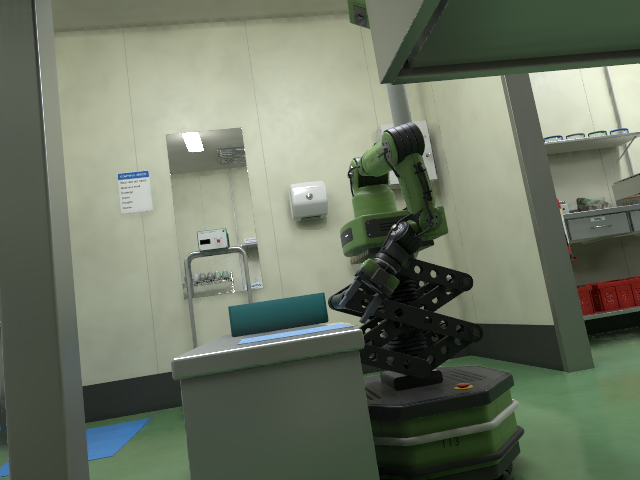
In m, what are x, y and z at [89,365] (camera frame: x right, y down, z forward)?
(-1.526, 0.831, 3.222)

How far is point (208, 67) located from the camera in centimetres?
365.1

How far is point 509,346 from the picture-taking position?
9.777ft

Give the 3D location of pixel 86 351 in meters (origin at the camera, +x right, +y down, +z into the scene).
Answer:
(-1.551, 0.741, 3.234)

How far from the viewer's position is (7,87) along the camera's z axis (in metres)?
0.338

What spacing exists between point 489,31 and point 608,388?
6.837ft

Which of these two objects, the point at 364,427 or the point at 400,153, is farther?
the point at 400,153

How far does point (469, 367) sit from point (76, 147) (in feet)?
10.119

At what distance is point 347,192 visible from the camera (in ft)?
11.916

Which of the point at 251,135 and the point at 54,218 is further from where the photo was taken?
the point at 251,135

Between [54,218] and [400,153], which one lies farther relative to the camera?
[400,153]

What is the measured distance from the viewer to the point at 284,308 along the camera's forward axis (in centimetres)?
159.1

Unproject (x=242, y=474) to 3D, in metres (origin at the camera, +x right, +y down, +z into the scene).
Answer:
(-0.140, 0.424, 0.881)

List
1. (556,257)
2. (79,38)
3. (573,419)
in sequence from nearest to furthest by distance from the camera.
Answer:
(573,419)
(556,257)
(79,38)

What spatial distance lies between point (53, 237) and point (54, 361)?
0.082 m

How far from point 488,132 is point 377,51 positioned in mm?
2728

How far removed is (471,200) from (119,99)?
8.501ft

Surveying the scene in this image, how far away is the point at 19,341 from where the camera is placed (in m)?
0.313

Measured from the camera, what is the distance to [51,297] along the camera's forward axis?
0.320 meters

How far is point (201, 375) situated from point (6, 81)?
25.61 inches

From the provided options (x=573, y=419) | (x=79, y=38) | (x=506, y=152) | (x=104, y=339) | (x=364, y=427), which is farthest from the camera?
(x=79, y=38)

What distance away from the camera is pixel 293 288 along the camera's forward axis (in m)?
3.470

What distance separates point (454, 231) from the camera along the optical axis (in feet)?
11.713
